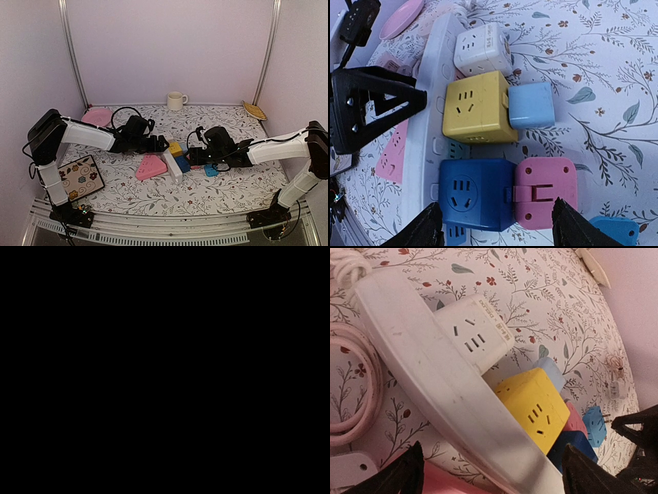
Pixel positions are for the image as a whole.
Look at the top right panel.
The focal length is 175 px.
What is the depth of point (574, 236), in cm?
6.3
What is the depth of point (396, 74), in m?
0.195
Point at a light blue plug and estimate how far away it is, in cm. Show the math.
Position in the image: (531, 105)
Endpoints: (528, 84), (532, 128)
Span in the image = √((532 - 528)² + (128 - 84)²) = 44 px
Real span ≈ 4.3 cm
Distance = focal length × real span / span in the image = 175 × 4.3 / 44 = 17.1 cm
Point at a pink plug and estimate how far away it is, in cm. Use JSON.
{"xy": [546, 190], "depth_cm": 13.1}
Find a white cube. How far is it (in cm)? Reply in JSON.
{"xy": [483, 49], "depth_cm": 17.9}
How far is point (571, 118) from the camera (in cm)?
17.6
